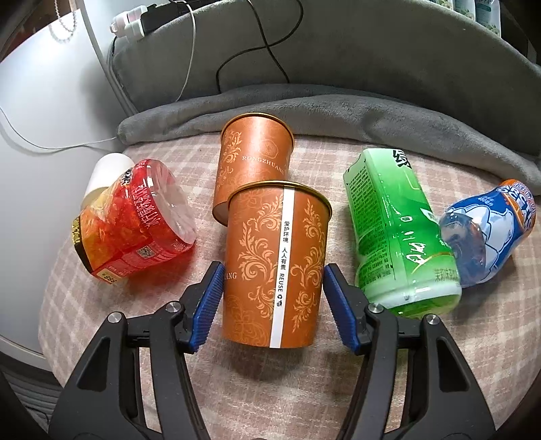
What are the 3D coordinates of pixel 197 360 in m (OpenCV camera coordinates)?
(-0.055, 0.108, 0.119)

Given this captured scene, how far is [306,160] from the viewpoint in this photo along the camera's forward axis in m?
0.223

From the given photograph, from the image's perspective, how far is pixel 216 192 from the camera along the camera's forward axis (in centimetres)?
15.2

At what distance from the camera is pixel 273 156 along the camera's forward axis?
0.156 metres

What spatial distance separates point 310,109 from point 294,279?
198mm

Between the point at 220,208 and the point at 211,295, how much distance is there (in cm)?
7.0

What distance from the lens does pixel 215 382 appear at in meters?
0.108

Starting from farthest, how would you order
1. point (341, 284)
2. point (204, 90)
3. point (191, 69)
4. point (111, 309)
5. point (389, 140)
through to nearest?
point (204, 90) > point (191, 69) > point (389, 140) > point (111, 309) > point (341, 284)

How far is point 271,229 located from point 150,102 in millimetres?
403

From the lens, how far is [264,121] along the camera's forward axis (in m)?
0.164

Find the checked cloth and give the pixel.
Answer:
(473,355)

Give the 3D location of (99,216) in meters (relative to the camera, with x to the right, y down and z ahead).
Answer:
(-0.130, 0.002, 0.117)

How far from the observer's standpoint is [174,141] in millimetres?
301

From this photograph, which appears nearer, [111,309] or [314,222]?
[314,222]

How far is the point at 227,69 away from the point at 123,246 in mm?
267

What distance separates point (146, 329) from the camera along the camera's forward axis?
0.205ft

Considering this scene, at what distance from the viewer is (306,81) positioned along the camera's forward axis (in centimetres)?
23.2

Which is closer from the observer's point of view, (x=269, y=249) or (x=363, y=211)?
(x=269, y=249)
